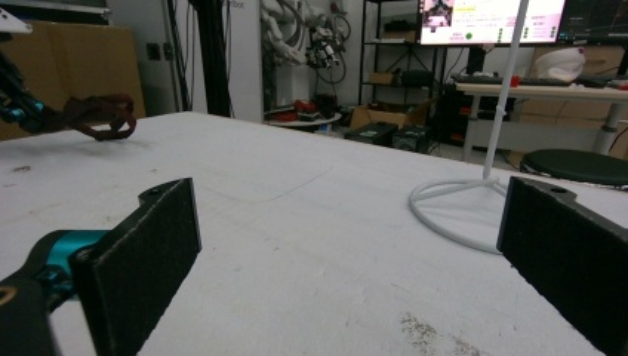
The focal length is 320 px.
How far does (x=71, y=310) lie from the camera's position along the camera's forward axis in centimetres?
17.8

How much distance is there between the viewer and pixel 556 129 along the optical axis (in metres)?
1.580

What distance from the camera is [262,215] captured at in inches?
11.01

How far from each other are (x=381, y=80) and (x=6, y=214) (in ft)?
10.405

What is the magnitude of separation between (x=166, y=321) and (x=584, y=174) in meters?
1.112

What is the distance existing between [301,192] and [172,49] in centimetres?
216.9

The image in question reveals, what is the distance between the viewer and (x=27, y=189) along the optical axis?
0.327 metres

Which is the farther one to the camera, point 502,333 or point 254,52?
point 254,52

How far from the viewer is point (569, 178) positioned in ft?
2.989

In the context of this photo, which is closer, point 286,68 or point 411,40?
point 411,40

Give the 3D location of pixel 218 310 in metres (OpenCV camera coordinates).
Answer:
(-0.053, 0.074, 0.179)

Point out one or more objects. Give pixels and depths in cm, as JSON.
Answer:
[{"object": "strap", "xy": [104, 114], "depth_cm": 40.6}]

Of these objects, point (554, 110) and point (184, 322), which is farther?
point (554, 110)

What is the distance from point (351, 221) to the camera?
27.0 cm

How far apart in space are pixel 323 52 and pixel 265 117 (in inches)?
33.11

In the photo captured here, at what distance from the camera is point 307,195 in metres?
0.319

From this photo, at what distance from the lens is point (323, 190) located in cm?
32.9

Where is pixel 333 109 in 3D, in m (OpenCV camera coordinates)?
(0.215, -0.741, 3.501)
